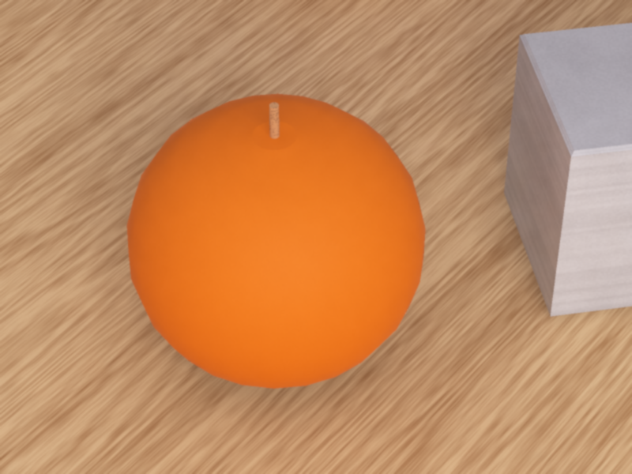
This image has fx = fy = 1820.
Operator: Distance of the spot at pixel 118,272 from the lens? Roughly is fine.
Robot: 0.55 metres
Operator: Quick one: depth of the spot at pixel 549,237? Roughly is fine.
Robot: 0.52 metres
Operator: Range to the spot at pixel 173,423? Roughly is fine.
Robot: 0.50 metres
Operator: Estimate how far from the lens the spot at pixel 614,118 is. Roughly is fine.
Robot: 0.50 metres
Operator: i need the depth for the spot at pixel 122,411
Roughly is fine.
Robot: 0.51 metres
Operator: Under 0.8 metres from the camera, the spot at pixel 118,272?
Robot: Yes
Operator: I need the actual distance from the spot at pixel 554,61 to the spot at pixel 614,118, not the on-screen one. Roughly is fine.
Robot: 0.03 metres
